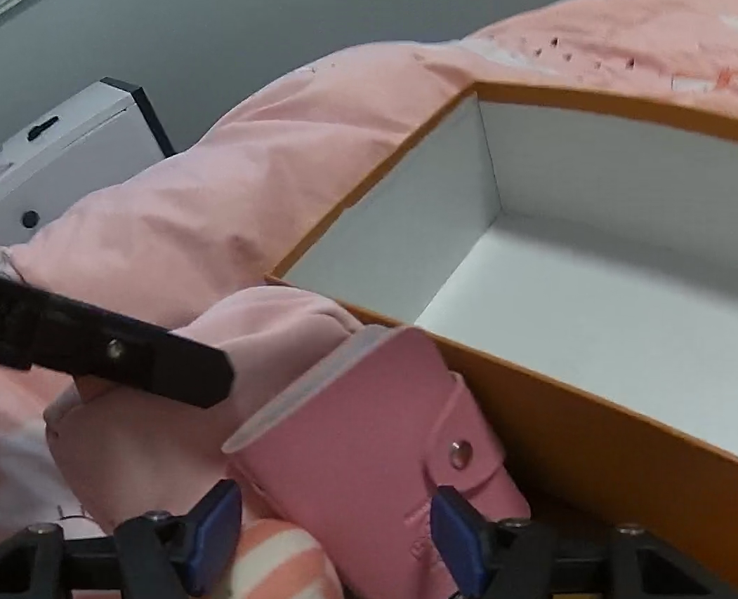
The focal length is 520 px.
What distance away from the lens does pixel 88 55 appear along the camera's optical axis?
1.083 meters

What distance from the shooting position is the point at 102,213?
33.1cm

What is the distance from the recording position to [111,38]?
109.7cm

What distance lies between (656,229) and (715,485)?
241 millimetres

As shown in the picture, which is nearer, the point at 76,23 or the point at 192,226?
the point at 192,226

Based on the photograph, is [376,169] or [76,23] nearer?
[376,169]

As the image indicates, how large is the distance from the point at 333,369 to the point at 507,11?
1.843 meters

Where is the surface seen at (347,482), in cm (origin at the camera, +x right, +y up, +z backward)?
(-0.6, -5.4, -15.0)

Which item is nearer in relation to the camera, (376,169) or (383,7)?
(376,169)

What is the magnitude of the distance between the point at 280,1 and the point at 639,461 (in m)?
1.449

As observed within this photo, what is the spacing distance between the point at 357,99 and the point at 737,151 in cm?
28.7

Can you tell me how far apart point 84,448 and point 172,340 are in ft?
0.164

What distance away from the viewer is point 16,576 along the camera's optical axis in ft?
0.207

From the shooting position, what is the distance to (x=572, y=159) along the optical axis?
0.335 meters

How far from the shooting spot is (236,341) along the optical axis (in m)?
0.161

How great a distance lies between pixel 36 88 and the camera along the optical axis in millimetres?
1047

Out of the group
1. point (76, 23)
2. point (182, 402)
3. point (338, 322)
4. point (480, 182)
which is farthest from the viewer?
point (76, 23)

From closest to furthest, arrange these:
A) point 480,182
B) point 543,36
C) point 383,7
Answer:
point 480,182 → point 543,36 → point 383,7

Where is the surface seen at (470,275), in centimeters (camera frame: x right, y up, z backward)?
(7.3, 1.8, -37.5)

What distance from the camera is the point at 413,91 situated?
42.1cm

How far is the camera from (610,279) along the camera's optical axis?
0.331 meters

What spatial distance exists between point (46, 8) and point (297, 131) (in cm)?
111.8

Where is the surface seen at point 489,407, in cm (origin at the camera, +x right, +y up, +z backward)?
(4.6, -4.0, -19.4)
